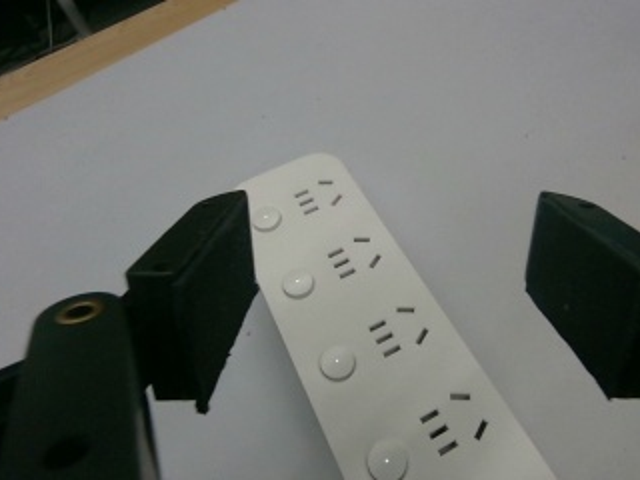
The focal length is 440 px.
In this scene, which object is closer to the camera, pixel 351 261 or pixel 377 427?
pixel 377 427

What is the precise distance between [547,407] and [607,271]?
134 millimetres

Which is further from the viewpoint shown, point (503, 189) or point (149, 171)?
point (149, 171)

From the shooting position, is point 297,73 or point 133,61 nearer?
point 297,73

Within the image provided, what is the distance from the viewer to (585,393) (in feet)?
0.61

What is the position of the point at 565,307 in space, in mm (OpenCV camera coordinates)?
(55, 15, 92)

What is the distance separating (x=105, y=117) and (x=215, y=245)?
0.31 m

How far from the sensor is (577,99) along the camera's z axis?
285 mm

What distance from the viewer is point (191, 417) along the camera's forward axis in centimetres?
20.9

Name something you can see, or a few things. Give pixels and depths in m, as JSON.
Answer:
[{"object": "strip", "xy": [379, 321], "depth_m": 0.188}]

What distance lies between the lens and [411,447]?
0.521 feet

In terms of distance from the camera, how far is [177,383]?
8.0cm

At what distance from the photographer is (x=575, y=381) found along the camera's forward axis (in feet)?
0.62

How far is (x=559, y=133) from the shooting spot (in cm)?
27.1

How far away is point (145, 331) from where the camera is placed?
0.254ft

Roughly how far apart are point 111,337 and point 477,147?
0.841 feet

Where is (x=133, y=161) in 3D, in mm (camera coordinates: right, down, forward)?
(-128, -55, 313)

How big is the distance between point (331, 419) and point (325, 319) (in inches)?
1.65
